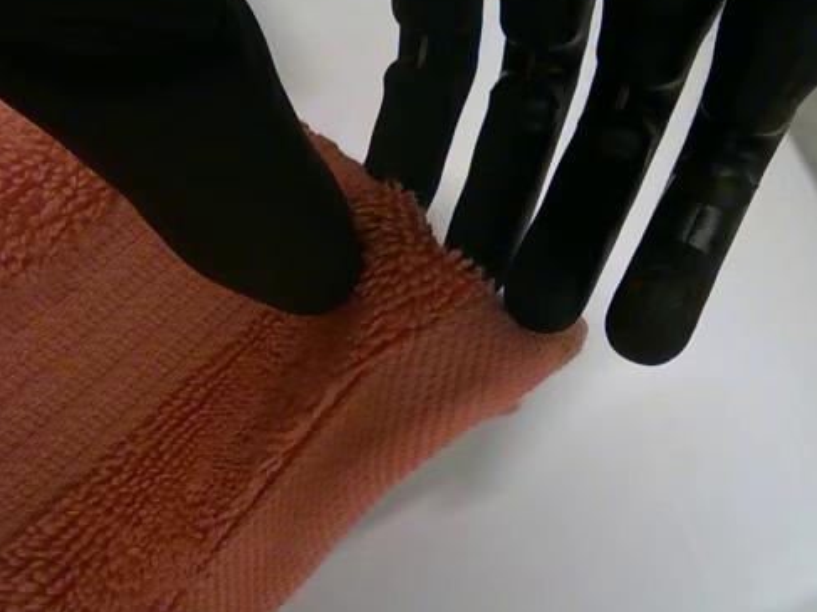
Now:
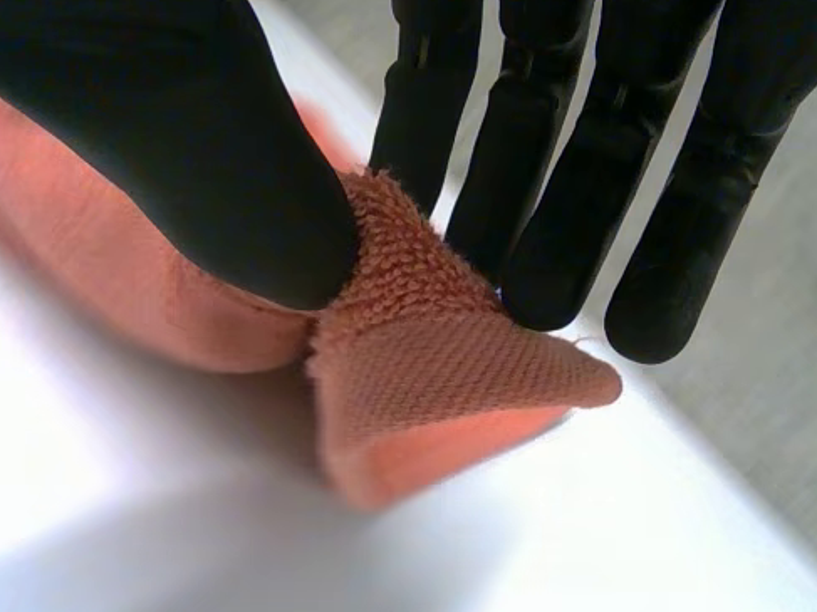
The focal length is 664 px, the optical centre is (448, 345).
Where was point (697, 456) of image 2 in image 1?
out of view
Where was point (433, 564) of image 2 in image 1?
[591, 392]
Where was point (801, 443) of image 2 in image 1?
out of view
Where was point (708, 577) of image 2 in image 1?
out of view
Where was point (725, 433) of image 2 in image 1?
out of view
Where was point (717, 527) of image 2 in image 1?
out of view
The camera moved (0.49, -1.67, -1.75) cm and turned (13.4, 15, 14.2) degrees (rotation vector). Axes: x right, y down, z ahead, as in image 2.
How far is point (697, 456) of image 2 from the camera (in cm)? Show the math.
In image 1: out of view, so can't triangulate
Estimated depth ≈ 52.2 cm
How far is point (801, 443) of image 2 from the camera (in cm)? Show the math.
In image 1: out of view, so can't triangulate
Estimated depth ≈ 51.4 cm
